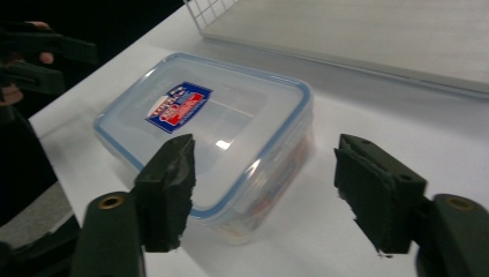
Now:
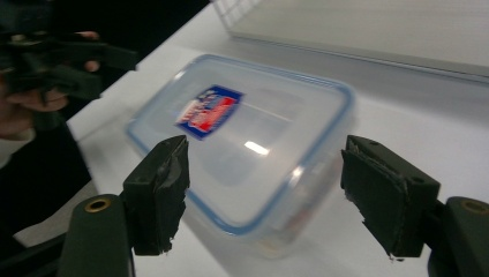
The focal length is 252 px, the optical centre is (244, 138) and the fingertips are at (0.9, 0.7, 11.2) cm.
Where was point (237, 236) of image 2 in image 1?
[202, 218]
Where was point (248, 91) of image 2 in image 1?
[216, 88]
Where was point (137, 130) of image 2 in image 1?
[107, 125]
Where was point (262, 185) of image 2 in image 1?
[226, 174]
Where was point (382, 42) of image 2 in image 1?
[341, 47]
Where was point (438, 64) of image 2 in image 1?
[390, 69]
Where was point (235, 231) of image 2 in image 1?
[201, 215]
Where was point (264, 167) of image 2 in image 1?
[227, 158]
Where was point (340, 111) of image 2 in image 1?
[297, 106]
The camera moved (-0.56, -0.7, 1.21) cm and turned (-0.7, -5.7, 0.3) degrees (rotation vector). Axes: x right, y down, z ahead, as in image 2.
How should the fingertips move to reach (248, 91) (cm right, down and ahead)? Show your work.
Match in image 1: (216, 88)
Lens distortion: small
Without the rotation = (216, 88) rotated by (0.7, 5.7, -0.3) degrees = (241, 85)
Parallax in x = 241 - 248 = -7 px, too small to triangulate
Estimated depth ≈ 19.6 cm
Right of the camera = (x - centre x) · depth / focal length = (248 - 244) · 19.6 / 252 = 0.3 cm
Down from the camera = (y - centre y) · depth / focal length = (91 - 138) · 19.6 / 252 = -3.7 cm
Offset = (right, down, depth) - fingertips = (0.3, -3.7, 19.6) - (0.9, 0.7, 11.2) = (-0.6, -4.4, 8.4) cm
Would the fingertips close on that exact spot? no
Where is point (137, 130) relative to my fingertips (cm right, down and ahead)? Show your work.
Match in image 1: (107, 125)
Lens distortion: small
Without the rotation = (107, 125) rotated by (0.7, 5.7, -0.3) degrees = (138, 123)
Parallax in y = 123 - 130 = -7 px, too small to triangulate
Estimated depth ≈ 23.7 cm
Right of the camera = (x - centre x) · depth / focal length = (137 - 244) · 23.7 / 252 = -10.1 cm
Down from the camera = (y - centre y) · depth / focal length = (130 - 138) · 23.7 / 252 = -0.8 cm
Offset = (right, down, depth) - fingertips = (-10.1, -0.8, 23.7) - (0.9, 0.7, 11.2) = (-11.0, -1.5, 12.5) cm
Would the fingertips close on that exact spot? no
